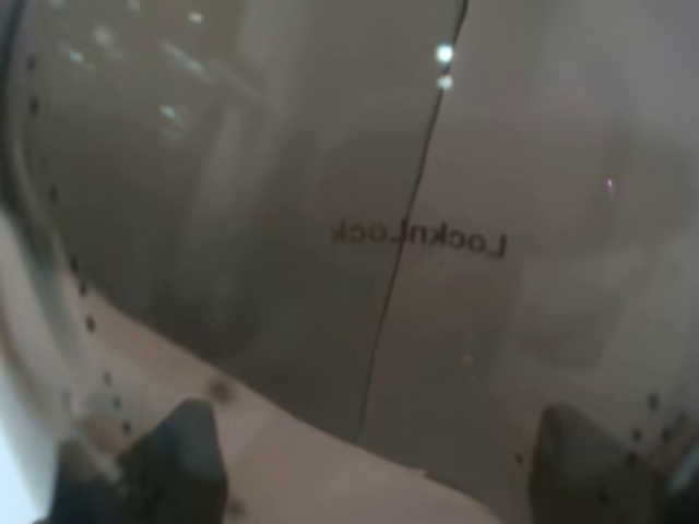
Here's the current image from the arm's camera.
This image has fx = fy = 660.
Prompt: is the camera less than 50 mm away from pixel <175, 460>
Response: no

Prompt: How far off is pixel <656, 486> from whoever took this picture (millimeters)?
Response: roughly 90 mm

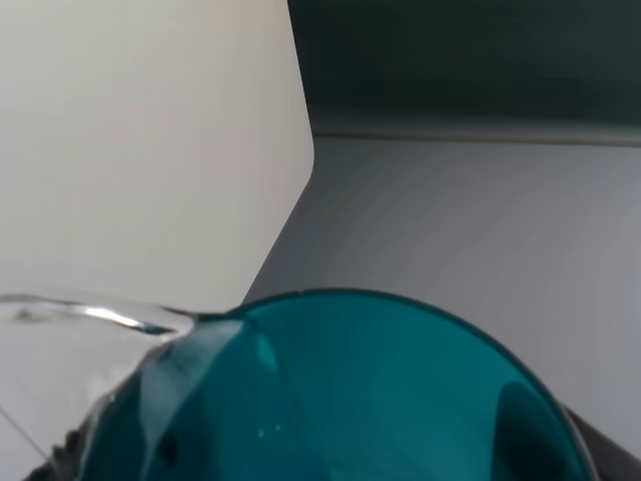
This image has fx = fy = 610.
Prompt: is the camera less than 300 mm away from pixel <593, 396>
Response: no

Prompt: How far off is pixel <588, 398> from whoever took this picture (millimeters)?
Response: roughly 454 mm

